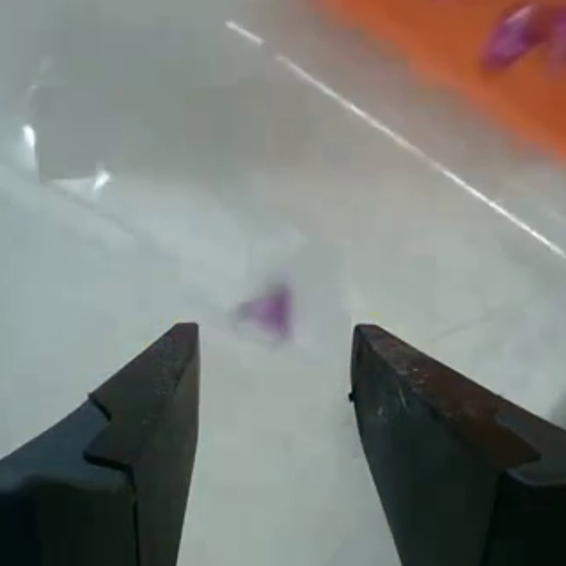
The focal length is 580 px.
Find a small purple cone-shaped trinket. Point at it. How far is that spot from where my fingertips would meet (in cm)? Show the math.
Where the fingertips would meet: pixel (291, 357), depth: about 10.9 cm
Small purple cone-shaped trinket: pixel (515, 38), depth: about 20.9 cm
Forward = object depth - fingertip depth = 20.9 - 10.9 = 10.0 cm
Right of the fingertips: about 9.2 cm
Down from the fingertips: about -9.9 cm
Distance = sqrt(forward^2 + right^2 + down^2) = sqrt(10.0^2 + 9.2^2 + (-9.9)^2) = 16.8 cm
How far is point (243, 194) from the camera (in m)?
0.221
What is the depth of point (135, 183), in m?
0.214
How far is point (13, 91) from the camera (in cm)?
19.8
